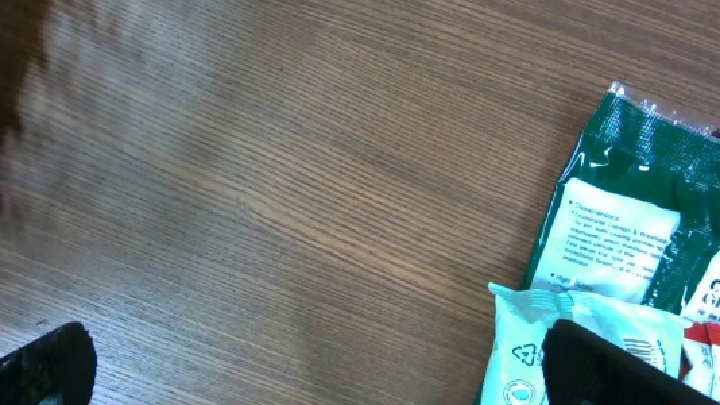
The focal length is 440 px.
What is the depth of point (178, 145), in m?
0.217
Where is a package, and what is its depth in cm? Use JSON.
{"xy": [642, 328], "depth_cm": 18.5}
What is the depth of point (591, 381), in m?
0.077
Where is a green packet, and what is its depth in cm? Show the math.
Position in the image: (639, 216)
Endpoints: (614, 295), (695, 120)
Size in pixels = √((695 − 614)² + (295 − 120)²) = 193 px
Real size ≈ 9.2 cm
Distance from the camera = focal length × real size / size in pixels = 440 × 9.2 / 193 = 21.0 cm
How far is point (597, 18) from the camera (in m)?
0.207
